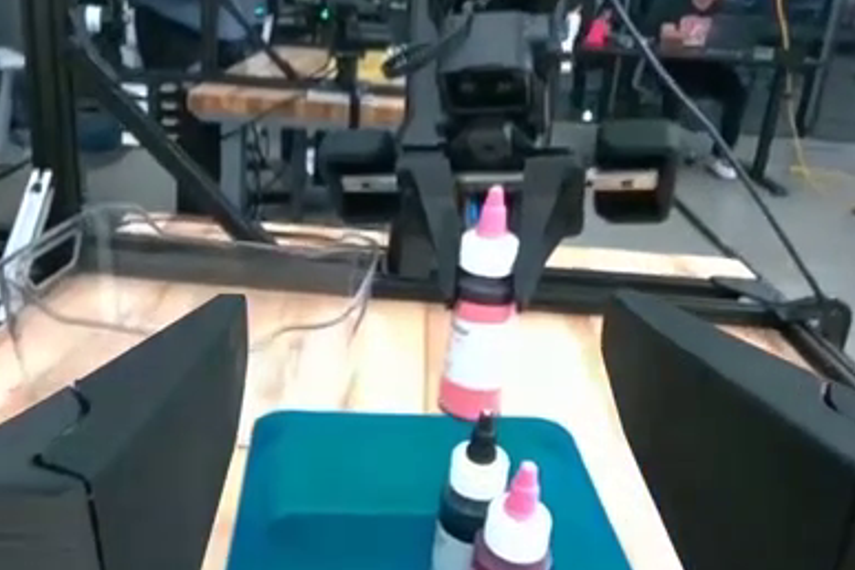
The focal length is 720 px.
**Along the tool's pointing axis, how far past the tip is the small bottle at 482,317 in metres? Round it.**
0.20m

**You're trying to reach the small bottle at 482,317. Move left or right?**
Right

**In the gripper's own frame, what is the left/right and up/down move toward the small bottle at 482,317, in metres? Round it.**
Right by 0.04m; down by 0.11m

